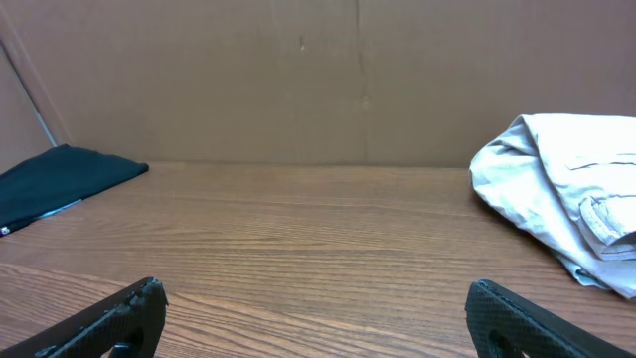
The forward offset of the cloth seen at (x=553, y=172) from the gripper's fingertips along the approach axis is 26.3 cm.
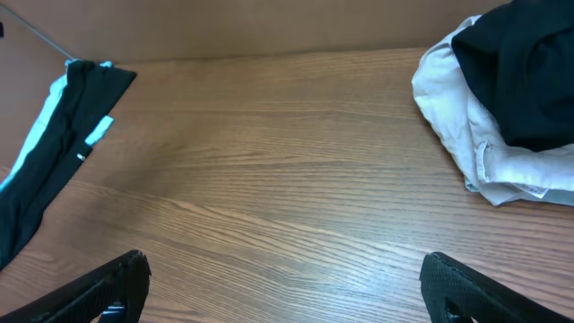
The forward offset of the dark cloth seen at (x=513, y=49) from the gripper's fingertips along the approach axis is 26.3 cm.
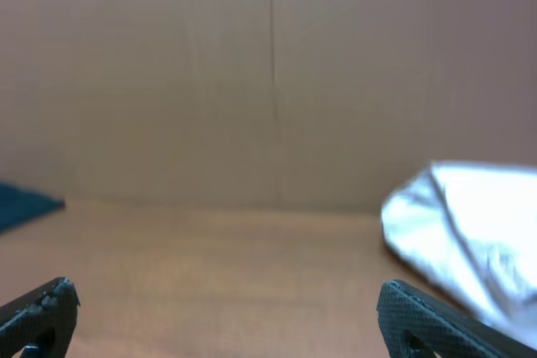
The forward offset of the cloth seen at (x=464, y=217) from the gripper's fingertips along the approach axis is 25.5 cm.
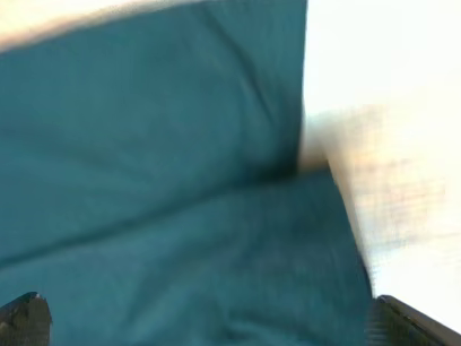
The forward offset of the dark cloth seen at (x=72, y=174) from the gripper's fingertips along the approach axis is 20.6 cm.
